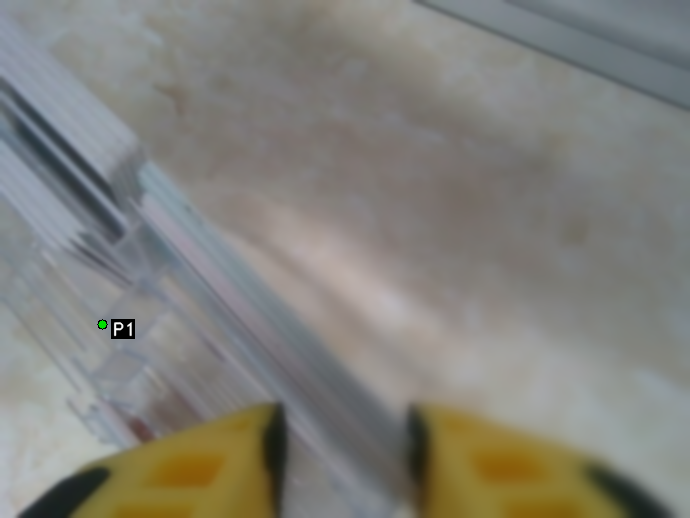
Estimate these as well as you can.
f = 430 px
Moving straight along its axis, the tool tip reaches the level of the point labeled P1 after 10.8 centimeters.
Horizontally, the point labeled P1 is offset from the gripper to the left.
